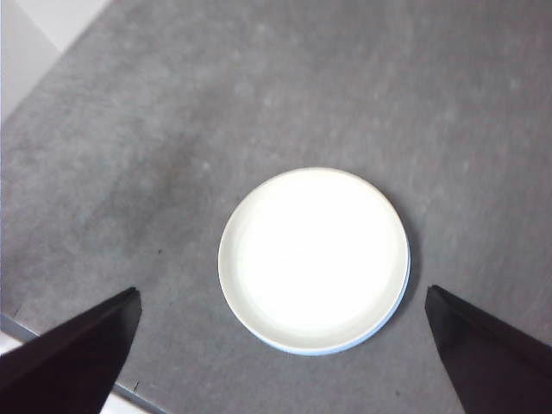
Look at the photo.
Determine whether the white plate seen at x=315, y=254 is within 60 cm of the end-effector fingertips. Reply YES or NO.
YES
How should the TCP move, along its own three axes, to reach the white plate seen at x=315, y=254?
right 3.6 cm; down 13.8 cm; forward 28.6 cm
